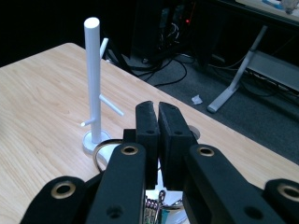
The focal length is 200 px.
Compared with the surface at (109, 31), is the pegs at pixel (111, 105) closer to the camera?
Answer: Yes
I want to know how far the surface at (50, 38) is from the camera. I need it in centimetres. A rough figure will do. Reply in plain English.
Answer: The surface at (50, 38) lies at roughly 108 cm from the camera.
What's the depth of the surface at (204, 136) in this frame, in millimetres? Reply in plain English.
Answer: Along the camera's viewing axis, the surface at (204, 136) is 489 mm out.
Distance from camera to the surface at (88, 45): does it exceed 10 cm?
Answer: Yes
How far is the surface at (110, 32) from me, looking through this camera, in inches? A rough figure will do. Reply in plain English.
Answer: The surface at (110, 32) has a depth from the camera of 60 in.
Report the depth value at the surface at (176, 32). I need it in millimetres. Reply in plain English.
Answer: The depth of the surface at (176, 32) is 1928 mm.
